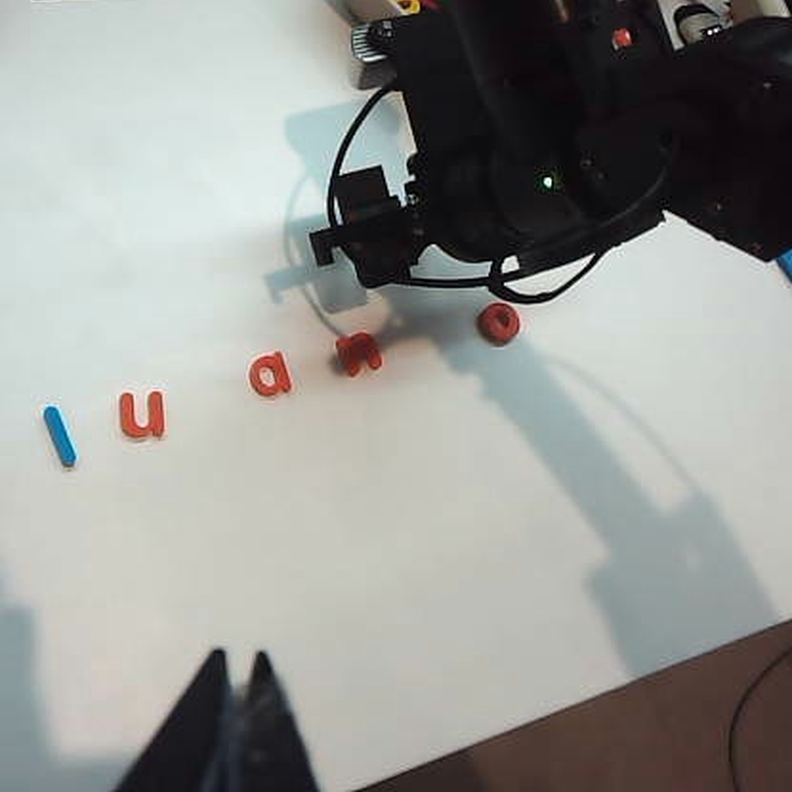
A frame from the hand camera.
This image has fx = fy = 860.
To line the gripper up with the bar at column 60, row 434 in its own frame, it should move 0.124 m to the left and 0.173 m down.
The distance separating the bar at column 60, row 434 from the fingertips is 0.360 m.
